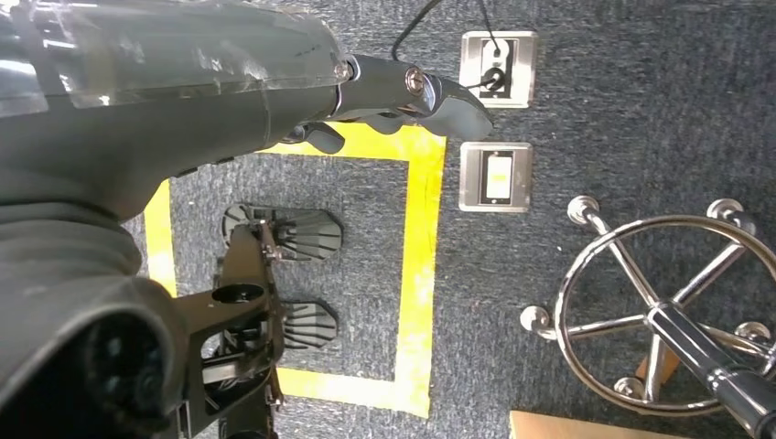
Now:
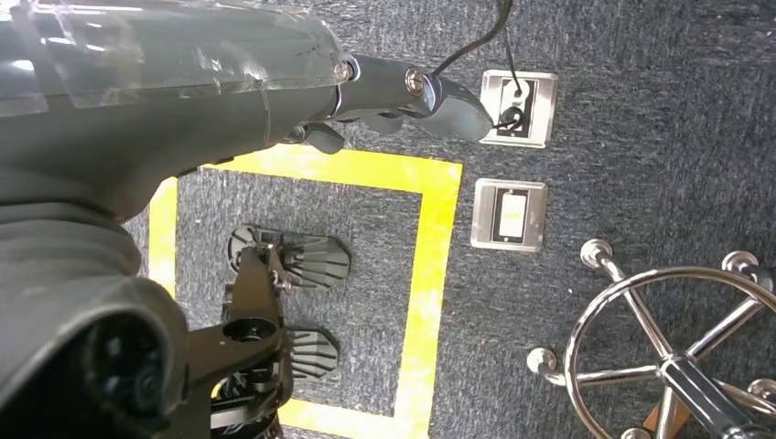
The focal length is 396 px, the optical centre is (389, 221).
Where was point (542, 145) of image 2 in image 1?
[524, 105]
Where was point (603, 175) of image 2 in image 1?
[587, 131]
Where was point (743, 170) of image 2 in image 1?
[726, 117]
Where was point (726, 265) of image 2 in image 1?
[711, 213]
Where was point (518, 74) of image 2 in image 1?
[497, 34]
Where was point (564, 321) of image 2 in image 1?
[554, 278]
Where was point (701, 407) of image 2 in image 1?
[687, 351]
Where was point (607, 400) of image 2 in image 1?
[599, 352]
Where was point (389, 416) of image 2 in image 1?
[390, 381]
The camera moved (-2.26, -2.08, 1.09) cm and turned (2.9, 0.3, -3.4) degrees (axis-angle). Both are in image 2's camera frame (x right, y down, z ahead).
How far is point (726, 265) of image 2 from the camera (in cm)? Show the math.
Same point in image 1: (711, 213)
Lens distortion: small
Without the rotation = (711, 213) rotated by (-2.9, -0.3, 3.4) degrees = (707, 252)
Shift in x = 707 - 726 = -19 px
Pixels from centre = 707 - 389 = 318 px
Depth = (focal length × move right - pixels from centre × move ahead) / shift = (396 × (-2.26) - 318 × 1.09) / (-19) = (-894.96 - 346.62) / (-19) = -1241.58 / (-19) = 65.3 cm
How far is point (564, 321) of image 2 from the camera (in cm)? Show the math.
Same point in image 1: (554, 278)
Lens distortion: small
Without the rotation = (554, 278) rotated by (-2.9, -0.3, 3.4) degrees = (549, 308)
Shift in x = 549 - 564 = -15 px
Pixels from centre = 549 - 389 = 160 px
Depth = (focal length × move right - pixels from centre × move ahead) / shift = (396 × (-2.26) - 160 × 1.09) / (-15) = (-894.96 - 174.4) / (-15) = -1069.36 / (-15) = 71.3 cm
